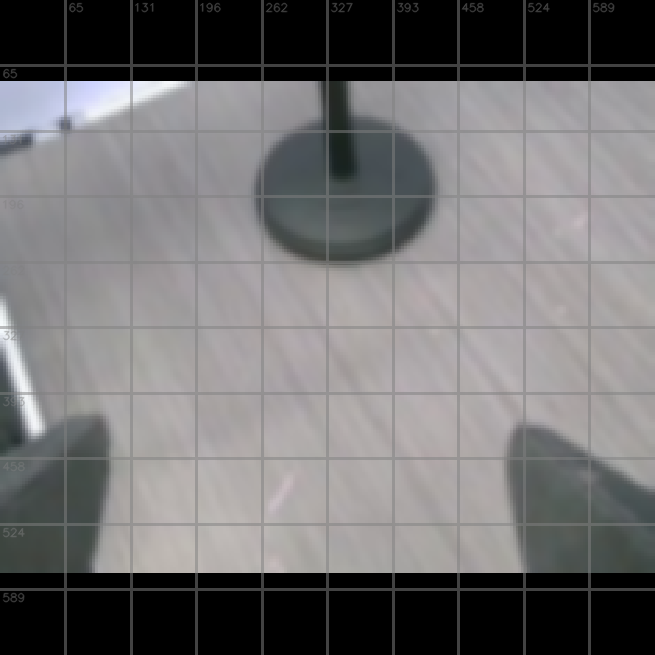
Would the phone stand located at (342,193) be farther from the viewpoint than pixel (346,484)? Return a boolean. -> true
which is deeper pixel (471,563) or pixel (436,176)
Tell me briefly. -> It would be pixel (436,176).
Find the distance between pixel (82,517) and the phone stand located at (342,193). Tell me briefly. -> I get 15.0 inches.
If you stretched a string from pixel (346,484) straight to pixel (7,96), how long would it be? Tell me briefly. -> Straight line: 16.3 inches.
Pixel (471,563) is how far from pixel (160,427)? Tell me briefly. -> About 7.0 inches apart.
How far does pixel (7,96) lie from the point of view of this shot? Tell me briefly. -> About 24.5 inches from the camera.
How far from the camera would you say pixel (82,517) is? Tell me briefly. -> Somewhere near 5.4 inches.
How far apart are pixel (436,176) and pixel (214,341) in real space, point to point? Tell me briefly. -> Best guess: 7.0 inches.
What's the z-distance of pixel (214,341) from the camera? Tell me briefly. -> It's about 18.5 inches away.
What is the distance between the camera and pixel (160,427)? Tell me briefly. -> 17.4 inches.
